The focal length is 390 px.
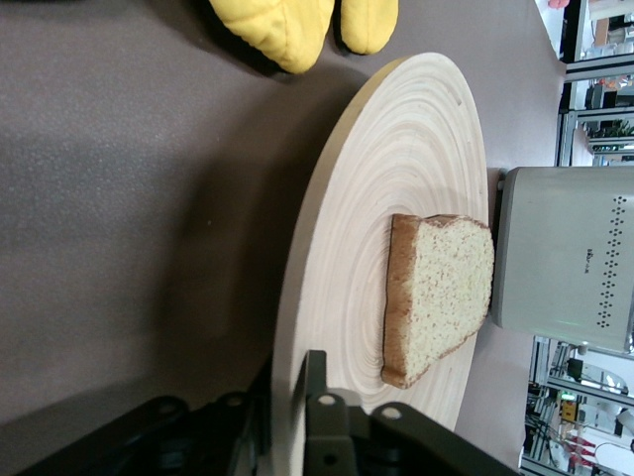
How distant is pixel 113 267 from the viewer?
12.5 centimetres

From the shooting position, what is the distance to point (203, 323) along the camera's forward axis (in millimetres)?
156

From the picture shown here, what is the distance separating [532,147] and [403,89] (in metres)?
0.695

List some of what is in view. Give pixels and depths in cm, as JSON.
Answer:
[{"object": "plate", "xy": [396, 149], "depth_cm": 22.7}, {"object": "toast", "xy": [441, 289], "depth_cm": 28.0}]

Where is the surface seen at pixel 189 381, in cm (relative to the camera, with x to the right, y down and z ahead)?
(-5.2, 5.6, 15.4)

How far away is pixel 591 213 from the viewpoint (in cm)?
47.7

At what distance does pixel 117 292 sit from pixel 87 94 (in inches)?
2.44

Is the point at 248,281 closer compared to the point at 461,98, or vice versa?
the point at 248,281

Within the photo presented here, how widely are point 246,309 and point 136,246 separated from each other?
6.1 cm

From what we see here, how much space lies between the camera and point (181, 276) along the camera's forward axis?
0.479 ft

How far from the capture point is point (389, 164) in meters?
0.226

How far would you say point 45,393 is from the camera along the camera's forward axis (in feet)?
0.368

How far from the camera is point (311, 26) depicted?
15.7 centimetres

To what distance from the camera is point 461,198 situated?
0.321 meters

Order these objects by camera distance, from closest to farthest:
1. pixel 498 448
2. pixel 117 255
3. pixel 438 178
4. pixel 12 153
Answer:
pixel 12 153 < pixel 117 255 < pixel 438 178 < pixel 498 448

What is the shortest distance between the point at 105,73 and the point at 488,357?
2.186ft

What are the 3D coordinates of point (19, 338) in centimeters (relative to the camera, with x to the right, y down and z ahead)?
(-8.4, 2.7, 10.6)

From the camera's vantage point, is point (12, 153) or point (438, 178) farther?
point (438, 178)
